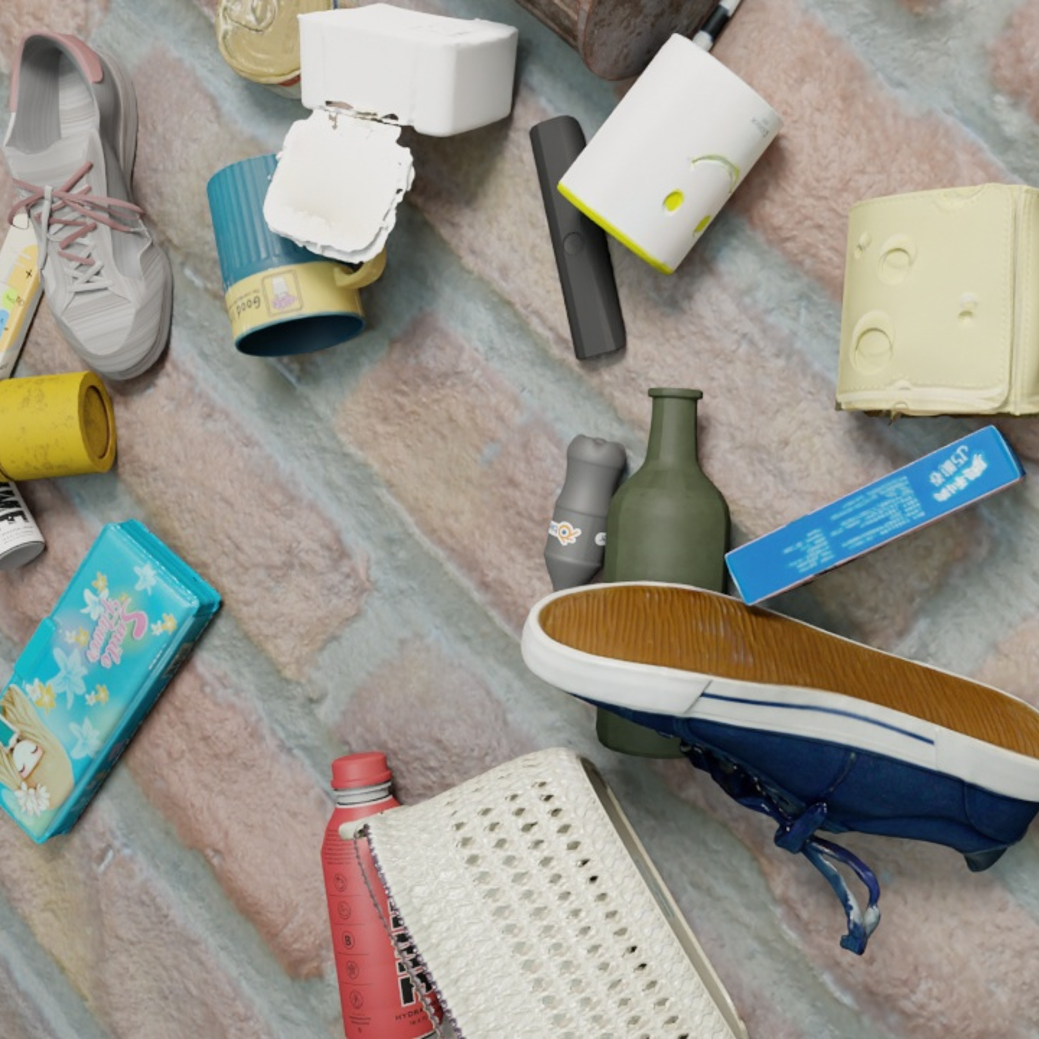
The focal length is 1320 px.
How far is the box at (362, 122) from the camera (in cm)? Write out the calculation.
Opposite edges: (366, 6), (366, 262)
Real size ≈ 14.9 cm
Size in pixels = 262 − 6 = 256 px
Distance = focal length × real size ÷ size in pixels = 1320 × 14.9 ÷ 256 = 76.8 cm
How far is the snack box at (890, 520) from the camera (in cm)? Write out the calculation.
Opposite edges: (733, 585), (1012, 448)
Real size ≈ 16.6 cm
Size in pixels = √((1012 − 733)² + (585 − 448)²) = 311 px
Distance = focal length × real size ÷ size in pixels = 1320 × 16.6 ÷ 311 = 70.5 cm
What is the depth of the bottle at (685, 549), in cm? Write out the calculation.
Opposite edges: (685, 388), (641, 757)
Real size ≈ 21.3 cm
Size in pixels = √((685 − 641)² + (757 − 388)²) = 372 px
Distance = focal length × real size ÷ size in pixels = 1320 × 21.3 ÷ 372 = 75.6 cm
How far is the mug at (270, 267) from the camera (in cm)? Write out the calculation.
Opposite edges: (262, 155), (304, 353)
Real size ≈ 12.7 cm
Size in pixels = √((304 − 262)² + (353 − 155)²) = 202 px
Distance = focal length × real size ÷ size in pixels = 1320 × 12.7 ÷ 202 = 83.0 cm
